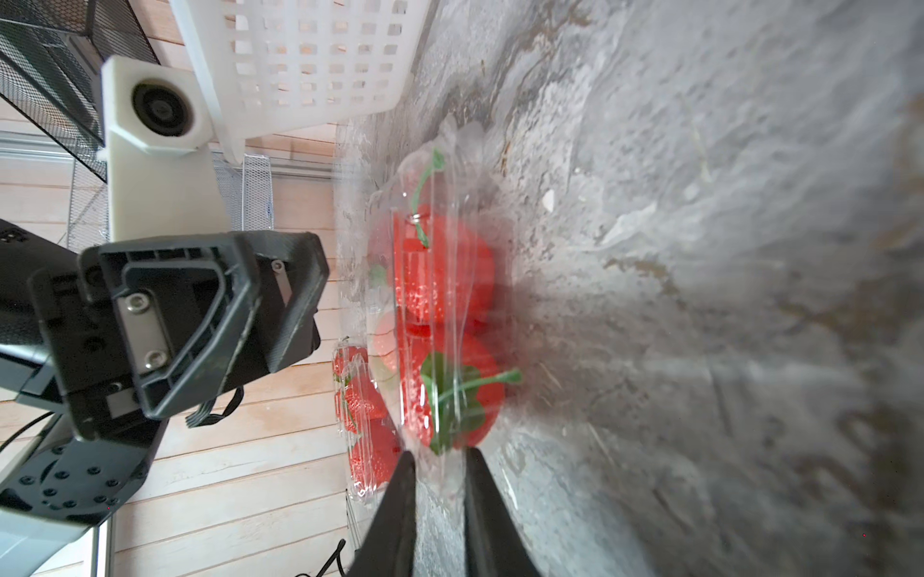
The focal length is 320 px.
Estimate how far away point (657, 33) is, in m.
0.066
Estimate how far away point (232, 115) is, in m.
0.166
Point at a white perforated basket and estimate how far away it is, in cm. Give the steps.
Pixel: (293, 63)
Opposite edges: (198, 81), (404, 81)
Span in the image = 404 - 198 = 206 px
Real span ≈ 10.6 cm
Distance from the camera = focal length × real span / span in the image = 320 × 10.6 / 206 = 16.5 cm
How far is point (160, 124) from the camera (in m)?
0.142
